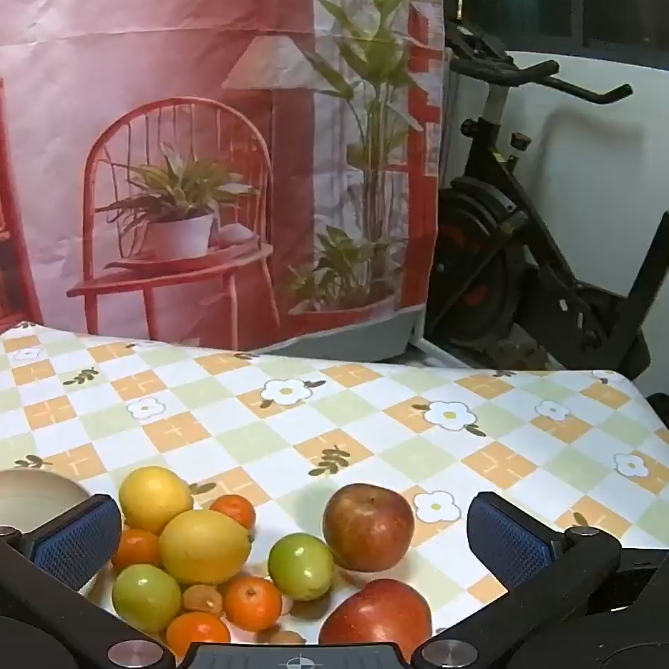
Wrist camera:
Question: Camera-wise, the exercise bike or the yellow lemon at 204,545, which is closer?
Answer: the yellow lemon

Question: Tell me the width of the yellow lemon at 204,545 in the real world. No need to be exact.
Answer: about 6 cm

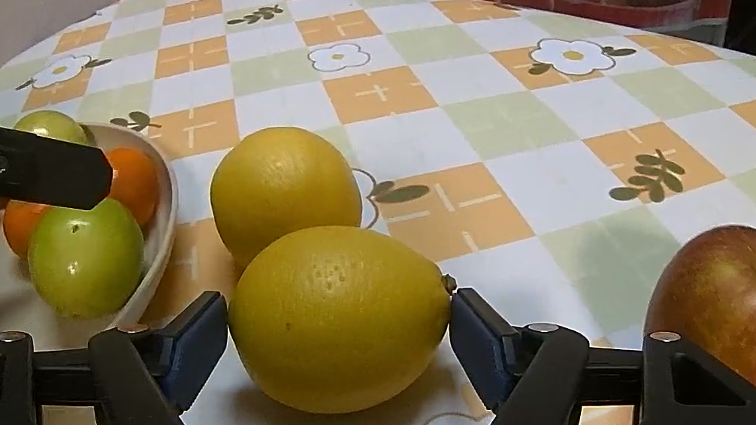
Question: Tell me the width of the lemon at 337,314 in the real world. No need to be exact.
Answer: about 5 cm

